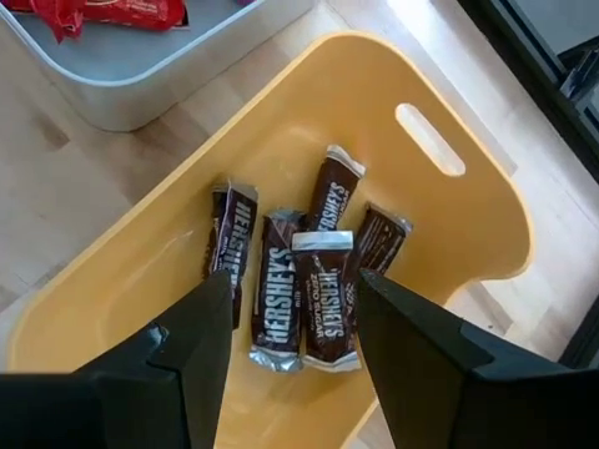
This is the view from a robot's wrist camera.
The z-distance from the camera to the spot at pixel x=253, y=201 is 22.3 centimeters.
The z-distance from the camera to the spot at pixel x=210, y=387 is 7.7 centimeters.
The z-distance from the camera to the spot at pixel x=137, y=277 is 20.4 centimeters.
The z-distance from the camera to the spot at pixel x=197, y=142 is 22.6 centimeters.
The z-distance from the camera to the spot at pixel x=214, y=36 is 15.5 centimeters.
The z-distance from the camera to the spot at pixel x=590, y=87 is 30.2 centimeters.
